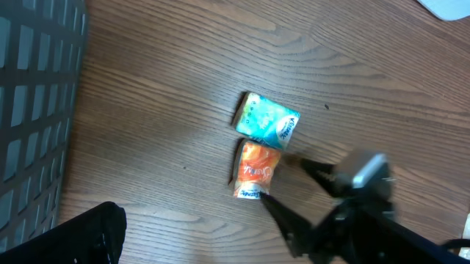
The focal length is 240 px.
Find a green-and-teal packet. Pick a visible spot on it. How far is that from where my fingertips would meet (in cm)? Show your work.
Where the fingertips would meet: pixel (233, 217), depth ≈ 9.5 cm
Green-and-teal packet: pixel (265, 120), depth ≈ 30.1 cm
Ahead = object depth - fingertip depth = 30.1 - 9.5 = 20.6 cm
Right of the fingertips ≈ 3.8 cm
Down from the fingertips ≈ -4.9 cm
Distance = √(ahead² + right² + down²) = √(20.6² + 3.8² + (-4.9)²) = 21.5 cm
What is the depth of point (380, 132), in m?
0.371
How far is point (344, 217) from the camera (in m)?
0.213
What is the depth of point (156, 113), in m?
0.303
